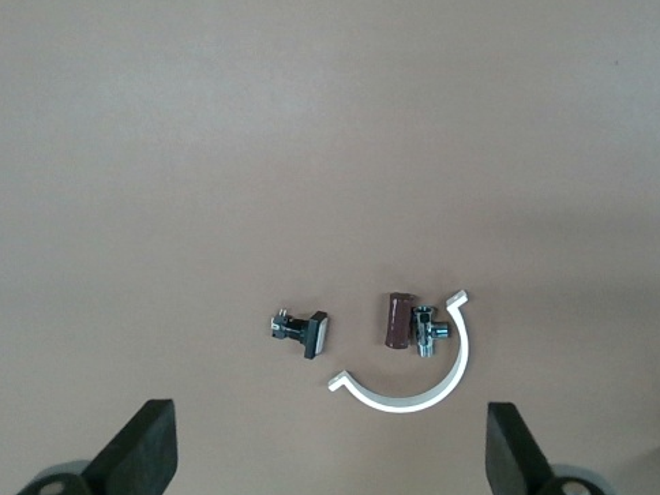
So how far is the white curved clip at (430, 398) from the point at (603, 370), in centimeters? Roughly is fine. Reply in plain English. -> The vector from the white curved clip at (430, 398) to the point at (603, 370) has a length of 21 centimeters.
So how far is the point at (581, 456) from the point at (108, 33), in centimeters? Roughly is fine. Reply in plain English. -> The vector from the point at (581, 456) to the point at (108, 33) has a length of 76 centimeters.
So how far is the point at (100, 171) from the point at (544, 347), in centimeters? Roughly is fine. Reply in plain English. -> The vector from the point at (100, 171) to the point at (544, 347) has a length of 57 centimeters.
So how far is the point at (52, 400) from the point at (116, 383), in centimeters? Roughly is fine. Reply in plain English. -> The vector from the point at (52, 400) to the point at (116, 383) has a length of 9 centimeters.
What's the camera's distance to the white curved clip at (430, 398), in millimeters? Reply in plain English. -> The white curved clip at (430, 398) sits 630 millimeters from the camera.
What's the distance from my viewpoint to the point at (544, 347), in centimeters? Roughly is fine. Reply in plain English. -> Along the camera's viewing axis, the point at (544, 347) is 62 centimeters out.
